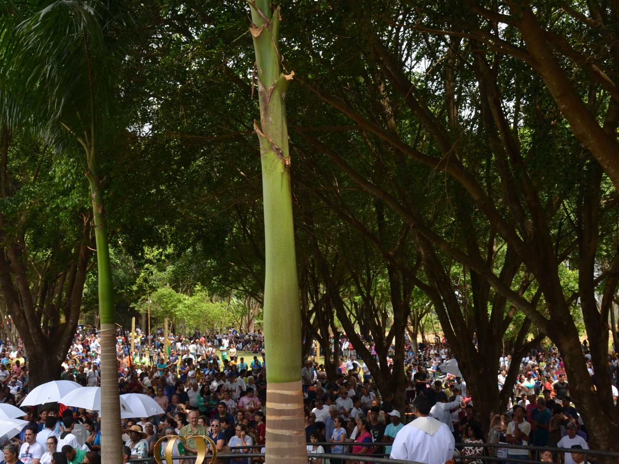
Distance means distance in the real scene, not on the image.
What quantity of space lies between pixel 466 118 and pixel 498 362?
560 centimetres

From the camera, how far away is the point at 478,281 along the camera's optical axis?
55.4 feet

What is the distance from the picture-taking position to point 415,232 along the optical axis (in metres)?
13.9

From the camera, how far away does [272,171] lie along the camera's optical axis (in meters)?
5.48

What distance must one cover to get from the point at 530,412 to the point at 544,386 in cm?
1069

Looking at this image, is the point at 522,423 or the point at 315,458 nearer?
the point at 315,458

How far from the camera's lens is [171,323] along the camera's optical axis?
2886 inches

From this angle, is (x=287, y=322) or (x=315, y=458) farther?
(x=315, y=458)

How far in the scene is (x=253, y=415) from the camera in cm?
1704

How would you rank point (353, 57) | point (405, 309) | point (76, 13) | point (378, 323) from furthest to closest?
point (378, 323) > point (405, 309) > point (353, 57) > point (76, 13)

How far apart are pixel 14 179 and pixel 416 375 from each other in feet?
48.5

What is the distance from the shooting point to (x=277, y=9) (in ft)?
18.9

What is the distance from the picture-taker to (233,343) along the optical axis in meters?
67.1

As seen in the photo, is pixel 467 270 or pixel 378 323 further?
pixel 378 323

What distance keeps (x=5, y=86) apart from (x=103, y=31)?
1505 millimetres

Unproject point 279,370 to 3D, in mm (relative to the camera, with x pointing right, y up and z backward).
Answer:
(-207, -954, -5254)

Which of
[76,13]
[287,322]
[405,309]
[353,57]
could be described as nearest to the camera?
[287,322]

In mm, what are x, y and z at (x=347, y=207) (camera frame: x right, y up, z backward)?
(834, 537, -16987)

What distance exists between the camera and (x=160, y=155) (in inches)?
530

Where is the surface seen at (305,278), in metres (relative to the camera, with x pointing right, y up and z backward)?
(-0.17, -1.62, -26.86)

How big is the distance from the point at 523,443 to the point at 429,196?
4.91 meters

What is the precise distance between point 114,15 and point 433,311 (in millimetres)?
50625

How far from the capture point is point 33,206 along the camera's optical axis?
59.2ft
